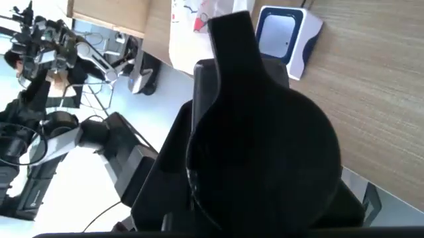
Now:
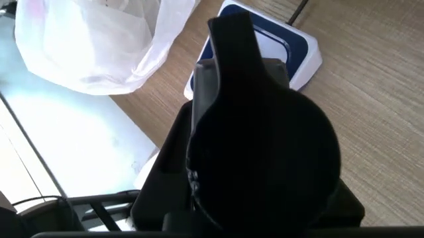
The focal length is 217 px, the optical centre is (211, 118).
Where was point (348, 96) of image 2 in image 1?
[341, 34]
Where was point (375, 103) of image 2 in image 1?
[357, 32]
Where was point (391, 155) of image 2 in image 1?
[372, 56]
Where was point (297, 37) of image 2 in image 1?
[297, 11]
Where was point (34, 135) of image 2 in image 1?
hidden
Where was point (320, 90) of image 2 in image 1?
[325, 37]
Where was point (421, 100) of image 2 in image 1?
[381, 22]
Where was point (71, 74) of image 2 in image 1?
[192, 66]
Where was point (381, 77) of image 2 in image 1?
[356, 18]
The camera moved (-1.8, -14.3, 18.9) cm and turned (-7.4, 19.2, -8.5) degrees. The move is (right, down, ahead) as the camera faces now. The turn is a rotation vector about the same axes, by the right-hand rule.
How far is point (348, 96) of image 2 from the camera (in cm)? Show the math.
Match in image 1: (341, 34)
Lens distortion: small
With the camera's turn undone = (341, 34) rotated by (7.4, -19.2, 8.5) degrees = (272, 28)
Shift in x = 272 − 348 = -76 px
Pixels from centre = 272 − 211 = 61 px
Depth = (focal length × move right − pixels from centre × move ahead) ÷ shift = (217 × (-1.8) − 61 × 18.9) ÷ (-76) = (-390.6 − 1152.9) ÷ (-76) = -1543.5 ÷ (-76) = 20.3 cm
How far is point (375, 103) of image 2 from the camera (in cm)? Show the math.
Match in image 1: (357, 32)
Lens distortion: small
With the camera's turn undone = (357, 32) rotated by (7.4, -19.2, 8.5) degrees = (284, 30)
Shift in x = 284 − 375 = -91 px
Pixels from centre = 284 − 211 = 73 px
Depth = (focal length × move right − pixels from centre × move ahead) ÷ shift = (217 × (-1.8) − 73 × 18.9) ÷ (-91) = (-390.6 − 1379.7) ÷ (-91) = -1770.3 ÷ (-91) = 19.5 cm
